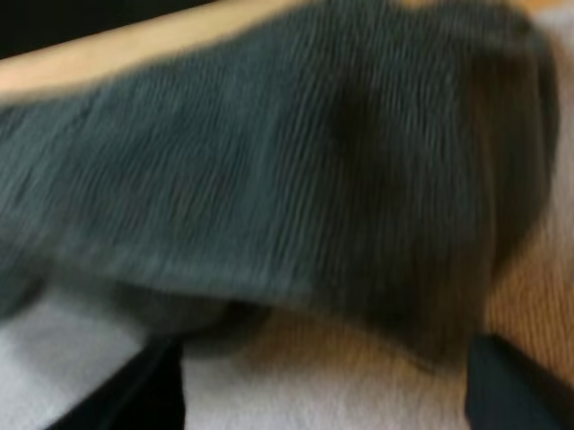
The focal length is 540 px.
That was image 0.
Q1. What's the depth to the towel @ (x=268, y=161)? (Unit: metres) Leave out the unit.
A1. 0.171

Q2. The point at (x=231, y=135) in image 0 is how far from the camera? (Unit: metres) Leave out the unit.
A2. 0.179

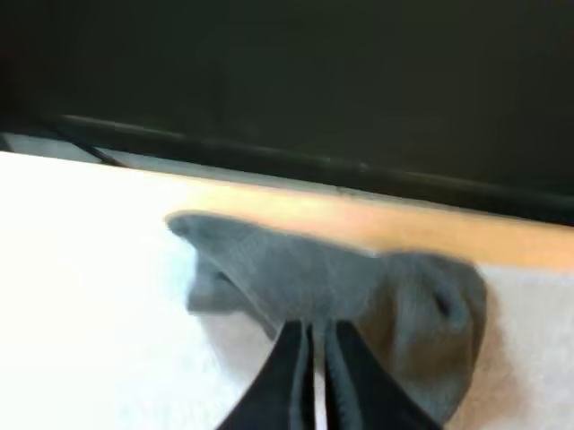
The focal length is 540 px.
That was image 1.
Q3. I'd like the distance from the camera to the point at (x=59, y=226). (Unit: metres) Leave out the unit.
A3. 0.406

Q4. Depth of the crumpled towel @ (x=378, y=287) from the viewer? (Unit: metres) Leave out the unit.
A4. 0.369

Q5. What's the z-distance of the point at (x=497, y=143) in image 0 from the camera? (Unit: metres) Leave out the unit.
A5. 0.194

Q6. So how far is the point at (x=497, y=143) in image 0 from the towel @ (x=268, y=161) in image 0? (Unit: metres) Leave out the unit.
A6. 0.083

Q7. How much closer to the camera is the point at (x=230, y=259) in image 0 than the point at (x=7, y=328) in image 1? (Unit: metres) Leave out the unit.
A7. 0.209

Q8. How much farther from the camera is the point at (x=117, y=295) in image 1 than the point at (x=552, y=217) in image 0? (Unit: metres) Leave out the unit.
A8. 0.170

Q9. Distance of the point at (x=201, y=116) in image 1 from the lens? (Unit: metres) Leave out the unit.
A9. 0.576

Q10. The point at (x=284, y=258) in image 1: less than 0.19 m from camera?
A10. No.

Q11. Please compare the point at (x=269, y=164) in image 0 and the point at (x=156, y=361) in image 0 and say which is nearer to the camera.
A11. point at (x=156, y=361) in image 0

